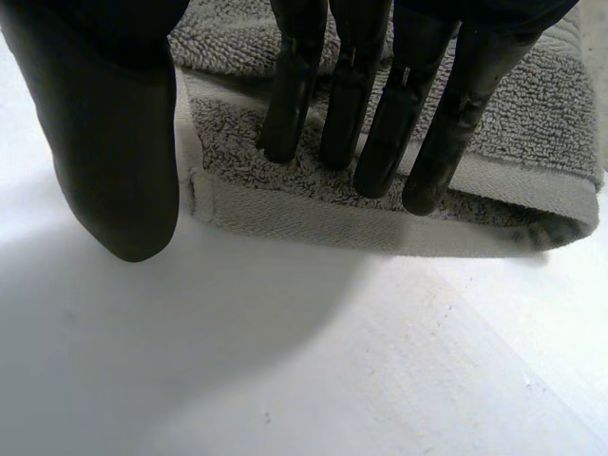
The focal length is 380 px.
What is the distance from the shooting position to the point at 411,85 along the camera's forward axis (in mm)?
116

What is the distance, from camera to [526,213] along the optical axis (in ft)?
0.662

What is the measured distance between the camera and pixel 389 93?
11.9 cm

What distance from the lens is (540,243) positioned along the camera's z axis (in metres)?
0.204

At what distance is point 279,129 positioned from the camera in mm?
138

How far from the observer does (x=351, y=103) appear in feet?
0.437
